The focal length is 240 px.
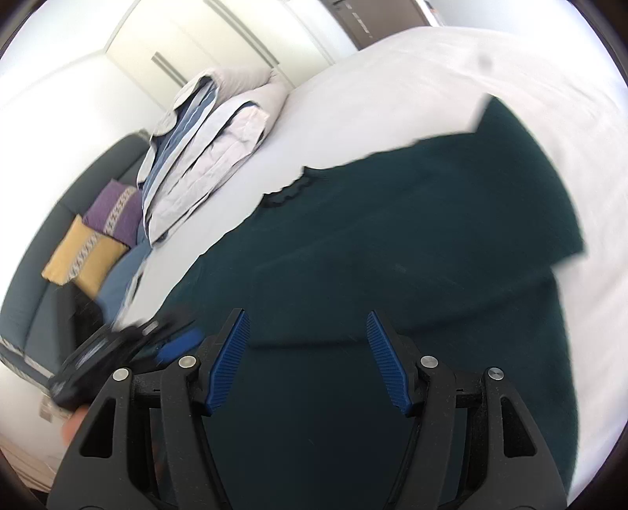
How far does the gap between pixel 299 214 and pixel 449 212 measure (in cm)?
20.6

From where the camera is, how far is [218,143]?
28.01 inches

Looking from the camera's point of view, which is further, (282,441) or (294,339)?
(294,339)

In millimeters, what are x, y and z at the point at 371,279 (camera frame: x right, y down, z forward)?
(53, 16, 204)

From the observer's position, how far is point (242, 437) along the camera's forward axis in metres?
0.177

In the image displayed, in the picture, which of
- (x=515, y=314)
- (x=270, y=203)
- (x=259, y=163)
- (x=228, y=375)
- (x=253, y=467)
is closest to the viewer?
(x=228, y=375)

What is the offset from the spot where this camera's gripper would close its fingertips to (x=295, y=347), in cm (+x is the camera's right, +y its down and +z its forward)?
(-1.4, 4.1, 7.8)

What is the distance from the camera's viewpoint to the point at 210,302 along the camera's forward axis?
34.1 cm

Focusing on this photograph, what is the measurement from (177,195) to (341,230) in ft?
2.617

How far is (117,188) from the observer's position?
45.83 inches

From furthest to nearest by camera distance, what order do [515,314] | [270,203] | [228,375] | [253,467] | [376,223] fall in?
[270,203] → [376,223] → [253,467] → [515,314] → [228,375]

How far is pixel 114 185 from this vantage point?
1171 mm

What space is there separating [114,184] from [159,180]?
87.0 centimetres

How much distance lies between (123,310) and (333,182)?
1.015m

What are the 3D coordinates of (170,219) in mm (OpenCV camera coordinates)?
(-552, -164, 839)

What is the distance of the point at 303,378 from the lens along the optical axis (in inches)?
7.25

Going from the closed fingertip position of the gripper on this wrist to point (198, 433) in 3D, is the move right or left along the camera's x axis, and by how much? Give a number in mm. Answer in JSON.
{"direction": "left", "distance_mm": 31}

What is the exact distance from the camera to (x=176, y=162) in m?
0.756

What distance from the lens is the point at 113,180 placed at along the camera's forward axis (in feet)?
3.974

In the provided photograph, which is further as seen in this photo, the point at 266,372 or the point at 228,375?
the point at 266,372

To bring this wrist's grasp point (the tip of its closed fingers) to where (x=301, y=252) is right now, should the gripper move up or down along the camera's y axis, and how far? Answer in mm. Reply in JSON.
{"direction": "up", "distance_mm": 45}

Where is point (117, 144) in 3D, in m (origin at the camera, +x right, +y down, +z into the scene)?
(-1.582, -0.957, 1.359)

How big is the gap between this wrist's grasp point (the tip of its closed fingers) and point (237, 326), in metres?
0.043

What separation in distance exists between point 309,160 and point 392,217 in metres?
0.295

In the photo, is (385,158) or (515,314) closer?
(515,314)

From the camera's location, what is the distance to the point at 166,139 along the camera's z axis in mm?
804

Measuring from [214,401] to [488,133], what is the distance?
1.202 ft
